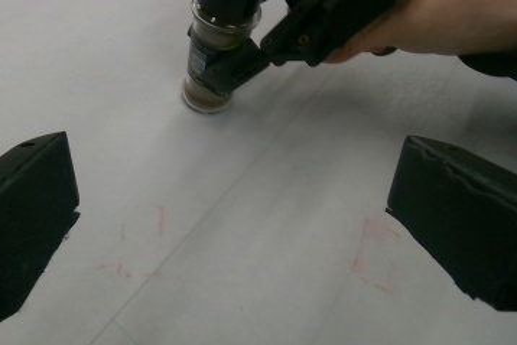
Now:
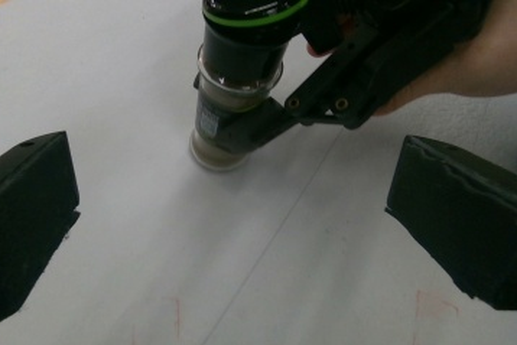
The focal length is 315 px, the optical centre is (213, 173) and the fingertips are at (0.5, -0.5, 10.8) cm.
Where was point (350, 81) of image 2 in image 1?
[310, 22]
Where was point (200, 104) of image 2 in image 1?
[192, 46]
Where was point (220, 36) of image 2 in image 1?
out of view
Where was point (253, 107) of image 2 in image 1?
[235, 46]
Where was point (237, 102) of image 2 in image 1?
[222, 40]
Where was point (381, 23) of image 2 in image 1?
out of view
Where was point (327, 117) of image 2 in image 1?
[293, 54]
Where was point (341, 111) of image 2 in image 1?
[302, 45]
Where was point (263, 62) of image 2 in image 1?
[243, 4]
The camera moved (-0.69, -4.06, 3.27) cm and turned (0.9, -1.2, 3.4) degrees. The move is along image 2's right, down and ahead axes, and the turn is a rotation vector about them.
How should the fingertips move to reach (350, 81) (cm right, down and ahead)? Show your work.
Same point in image 1: (310, 22)
Lens distortion: small
Corrected for the turn = (310, 22) rotated by (-0.9, 1.2, -3.4) degrees = (308, 21)
Shift in y = 21 - 81 = -60 px
Pixels from centre = 21 - 173 = -152 px
Depth = (focal length × move down - pixels from centre × move ahead) / shift = (315 × (-4.06) - (-152) × 3.27) / (-60) = (-1278.9 - (-497.04)) / (-60) = -781.86 / (-60) = 13.0 cm
Right of the camera = (x - centre x) × depth / focal length = (350 - 213) × 13.0 / 315 = 5.7 cm
Down from the camera = (y - centre y) × depth / focal length = (81 - 173) × 13.0 / 315 = -3.8 cm
From the fingertips = (right, down, depth) - fingertips = (5.7, -3.8, 13.0) - (0.5, -0.5, 10.8) = (5.2, -3.3, 2.2) cm
Between the fingers? no
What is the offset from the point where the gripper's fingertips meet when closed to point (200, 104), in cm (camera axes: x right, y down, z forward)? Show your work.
Same point in image 1: (192, 46)
Lens distortion: small
Corrected for the turn = (192, 46) rotated by (-0.9, 1.2, -3.4) degrees = (191, 53)
Shift in y = 53 - 104 = -51 px
Pixels from centre = 53 - 173 = -120 px
Depth = (focal length × move down - pixels from centre × move ahead) / shift = (315 × (-4.06) - (-120) × 3.27) / (-51) = (-1278.9 - (-392.4)) / (-51) = -886.5 / (-51) = 17.4 cm
Right of the camera = (x - centre x) × depth / focal length = (200 - 213) × 17.4 / 315 = -0.7 cm
Down from the camera = (y - centre y) × depth / focal length = (104 - 173) × 17.4 / 315 = -3.8 cm
From the fingertips = (right, down, depth) - fingertips = (-0.7, -3.8, 17.4) - (0.5, -0.5, 10.8) = (-1.2, -3.3, 6.6) cm
Between the fingers? no
